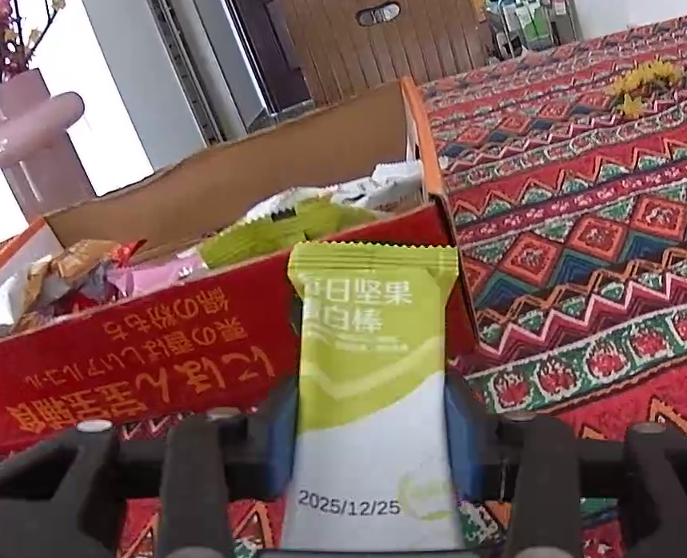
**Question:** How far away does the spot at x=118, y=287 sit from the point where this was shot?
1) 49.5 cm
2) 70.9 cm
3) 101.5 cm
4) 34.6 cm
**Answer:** 4

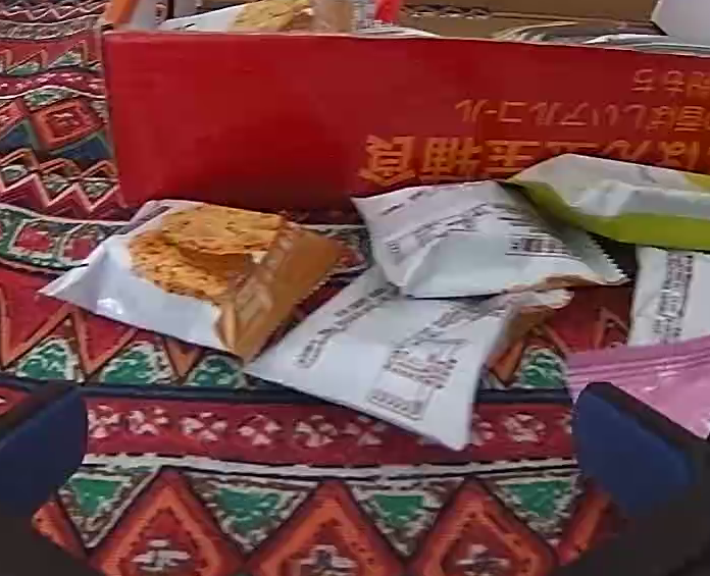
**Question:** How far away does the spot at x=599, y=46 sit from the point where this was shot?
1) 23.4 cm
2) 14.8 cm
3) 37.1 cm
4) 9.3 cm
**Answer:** 1

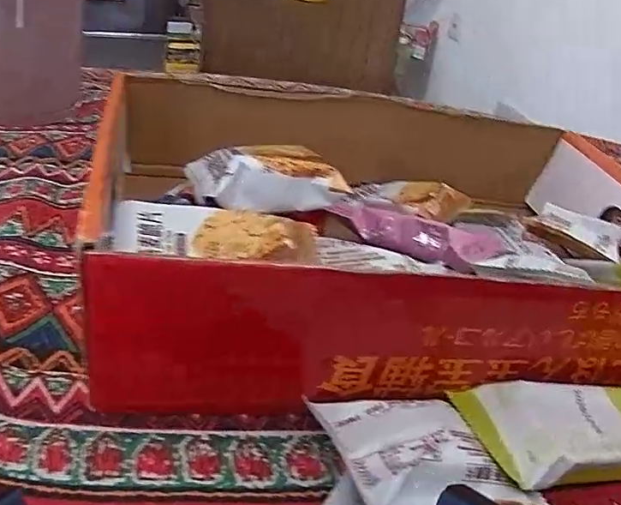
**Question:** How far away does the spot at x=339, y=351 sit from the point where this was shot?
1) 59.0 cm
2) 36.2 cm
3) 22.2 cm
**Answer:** 3

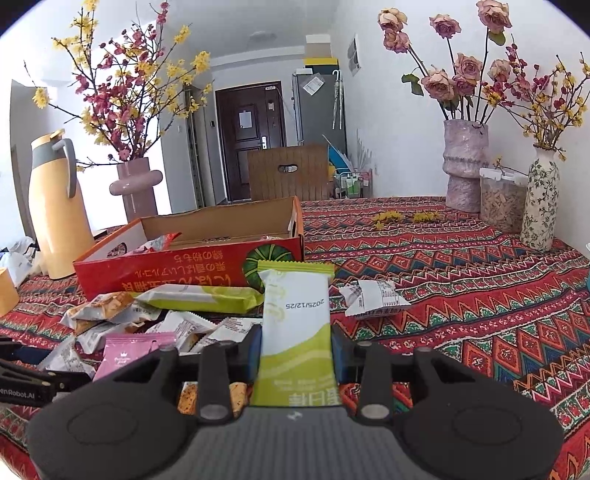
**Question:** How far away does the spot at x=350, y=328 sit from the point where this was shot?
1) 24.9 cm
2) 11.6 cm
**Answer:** 1

